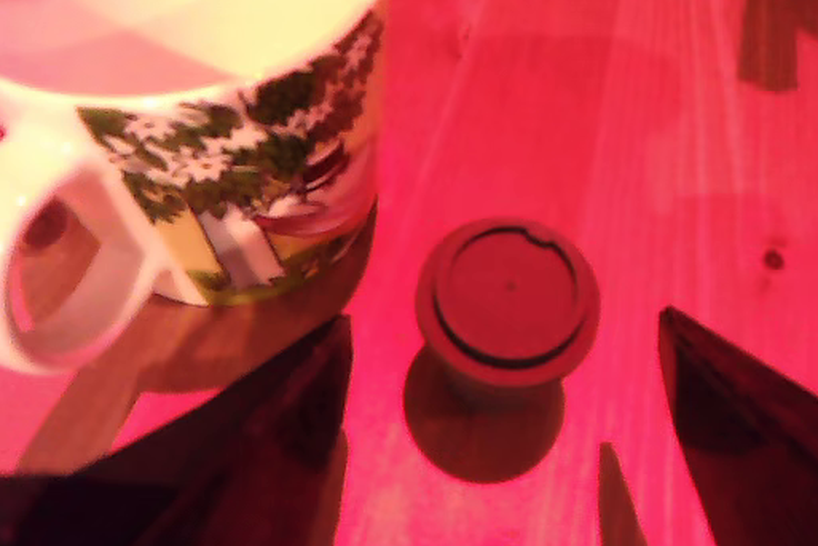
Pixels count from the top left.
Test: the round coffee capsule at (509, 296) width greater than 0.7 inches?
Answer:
yes
